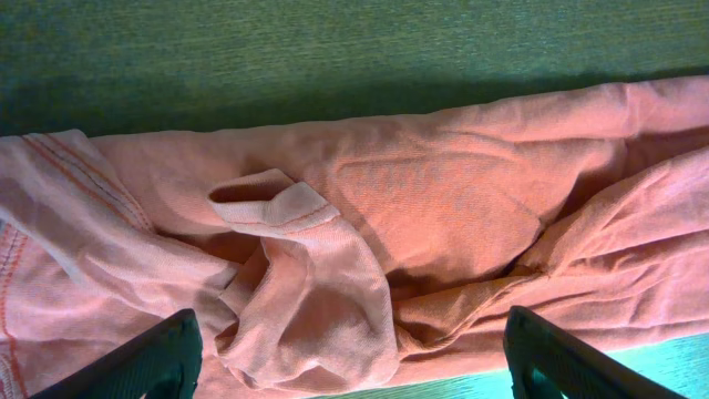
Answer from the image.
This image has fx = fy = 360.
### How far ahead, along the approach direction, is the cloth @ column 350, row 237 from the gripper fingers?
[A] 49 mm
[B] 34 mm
A

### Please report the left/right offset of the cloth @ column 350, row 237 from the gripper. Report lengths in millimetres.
1 mm to the left

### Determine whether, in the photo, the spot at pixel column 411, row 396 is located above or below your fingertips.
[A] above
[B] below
B

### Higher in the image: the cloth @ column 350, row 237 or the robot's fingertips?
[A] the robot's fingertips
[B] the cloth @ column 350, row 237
B

